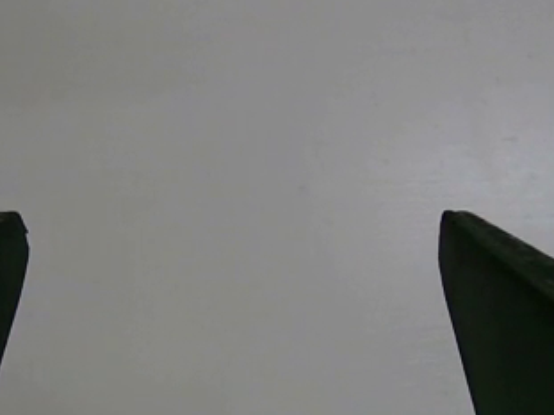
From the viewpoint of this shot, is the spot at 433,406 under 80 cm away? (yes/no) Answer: yes
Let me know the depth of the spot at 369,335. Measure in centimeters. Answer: 47.1 cm, roughly.
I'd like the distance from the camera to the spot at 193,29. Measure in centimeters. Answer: Looks like 50.2 cm.
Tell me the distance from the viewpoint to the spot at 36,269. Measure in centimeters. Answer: 47.9 cm from the camera.
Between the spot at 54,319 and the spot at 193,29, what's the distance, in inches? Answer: Around 8.9 in, point to point.
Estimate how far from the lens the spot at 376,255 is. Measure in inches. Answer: Somewhere near 18.8 in.
